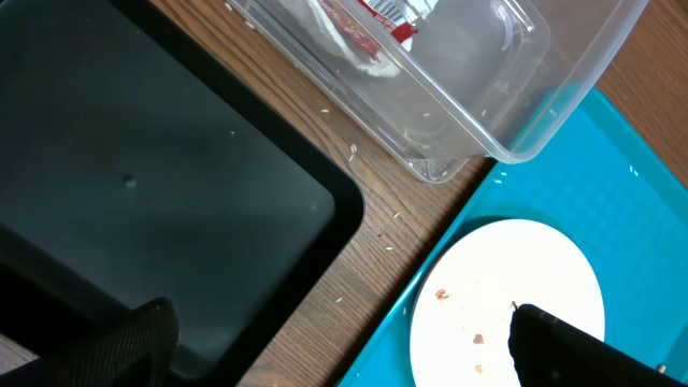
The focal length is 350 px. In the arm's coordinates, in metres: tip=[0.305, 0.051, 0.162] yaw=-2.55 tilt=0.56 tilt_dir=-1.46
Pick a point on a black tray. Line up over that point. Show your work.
Black tray: at (175, 200)
Going straight down, the gripper lands at: (280, 247)
Offset right in the image ≈ -0.071 m
Offset up in the image ≈ 0.034 m
Image right, in the arm's axes = (cos(yaw), sin(yaw)) = (cos(-2.55), sin(-2.55)) = (-0.830, -0.558)
Image up, in the arm's axes = (-sin(yaw), cos(yaw)) = (0.558, -0.830)
Move = offset right × image right + offset up × image up = -0.071 × (-0.830, -0.558) + 0.034 × (0.558, -0.830) = (0.078, 0.011) m
Target = tip + move = (0.305, 0.051) + (0.078, 0.011) = (0.383, 0.062) m
Distance to move = √(0.078² + 0.011²) = 0.079 m
Lined up to begin with (within 0.02 m)? 0.079 ≥ 0.02, so no
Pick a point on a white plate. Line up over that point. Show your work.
White plate: at (514, 262)
Going straight down, the gripper lands at: (280, 247)
Offset right in the image ≈ 0.201 m
Offset up in the image ≈ -0.018 m
Image right, in the arm's axes = (cos(yaw), sin(yaw)) = (cos(-2.55), sin(-2.55)) = (-0.830, -0.558)
Image up, in the arm's axes = (-sin(yaw), cos(yaw)) = (0.558, -0.830)
Move = offset right × image right + offset up × image up = 0.201 × (-0.830, -0.558) + (-0.018) × (0.558, -0.830) = (-0.177, -0.097) m
Target = tip + move = (0.305, 0.051) + (-0.177, -0.097) = (0.128, -0.046) m
Distance to move = √((-0.177)² + (-0.097)²) = 0.202 m
Lined up to begin with (within 0.02 m)? 0.202 ≥ 0.02, so no
